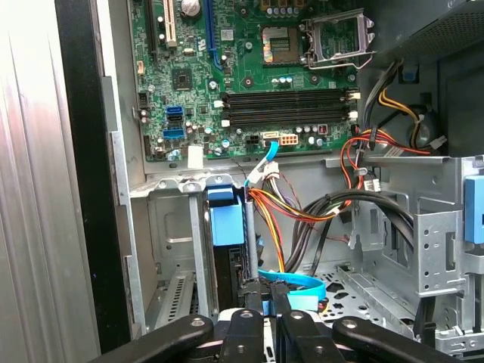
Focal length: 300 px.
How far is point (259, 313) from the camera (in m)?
0.118
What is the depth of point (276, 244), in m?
0.288
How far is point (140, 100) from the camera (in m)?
0.314
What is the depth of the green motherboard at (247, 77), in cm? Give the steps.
True span ~ 24.1 cm
Edge pixels: (137, 81), (354, 74)
Span in the image = sqrt((354 - 137)**2 + (81 - 74)**2) = 217 px
Distance = focal length * true span / span in the image = 300 * 24.1 / 217 = 33.3 cm
